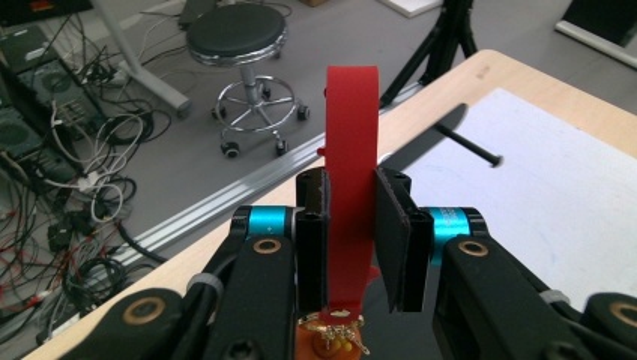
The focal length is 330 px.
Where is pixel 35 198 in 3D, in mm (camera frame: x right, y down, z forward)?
(-1009, 66, 1151)

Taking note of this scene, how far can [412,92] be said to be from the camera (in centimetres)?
150.6

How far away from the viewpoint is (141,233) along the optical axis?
43.32 inches

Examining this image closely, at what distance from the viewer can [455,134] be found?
0.46 meters

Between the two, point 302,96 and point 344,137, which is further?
point 302,96

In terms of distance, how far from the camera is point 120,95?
59.55 inches

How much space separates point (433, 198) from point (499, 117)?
18.8 cm

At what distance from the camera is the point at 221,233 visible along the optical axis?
1.321 ft

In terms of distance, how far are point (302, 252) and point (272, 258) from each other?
0.01m

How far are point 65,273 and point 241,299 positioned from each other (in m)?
1.24

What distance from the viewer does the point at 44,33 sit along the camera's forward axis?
1211 millimetres

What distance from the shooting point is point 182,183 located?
1217 mm

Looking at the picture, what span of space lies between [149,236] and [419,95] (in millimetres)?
975

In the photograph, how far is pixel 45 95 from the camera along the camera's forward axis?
3.896 feet

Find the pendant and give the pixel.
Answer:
[331,339]

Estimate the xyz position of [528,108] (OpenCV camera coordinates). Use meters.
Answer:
(0.316, -0.108, 0.488)

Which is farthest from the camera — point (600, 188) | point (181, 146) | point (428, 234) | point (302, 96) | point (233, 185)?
point (302, 96)

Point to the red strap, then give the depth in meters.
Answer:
(350, 173), 0.099 meters

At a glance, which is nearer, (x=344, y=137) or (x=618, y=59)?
(x=344, y=137)
